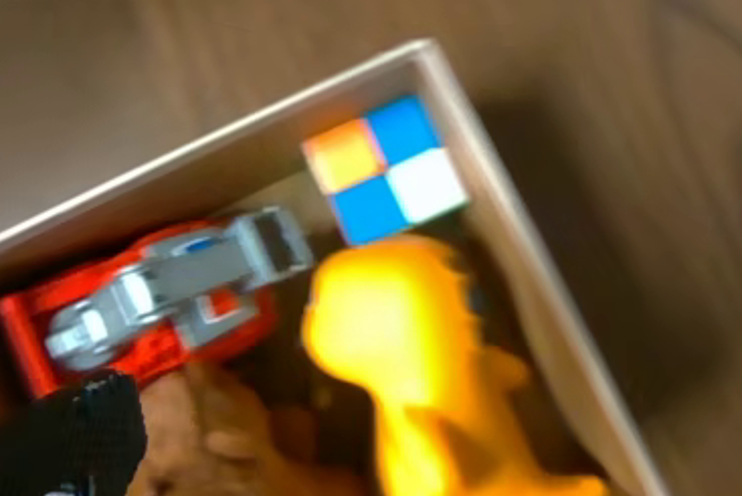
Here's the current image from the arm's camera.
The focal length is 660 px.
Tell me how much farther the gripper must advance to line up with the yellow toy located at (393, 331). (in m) 0.118m or so.
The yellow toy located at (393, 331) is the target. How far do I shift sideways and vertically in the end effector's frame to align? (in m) It's 0.018m left and 0.070m down in the gripper's frame.
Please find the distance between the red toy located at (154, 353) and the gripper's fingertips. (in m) It measures 0.169m.
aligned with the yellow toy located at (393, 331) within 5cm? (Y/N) N.
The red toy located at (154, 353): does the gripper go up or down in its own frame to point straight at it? To aim directly at the red toy located at (154, 353), the end effector must shift, in its own frame, down.
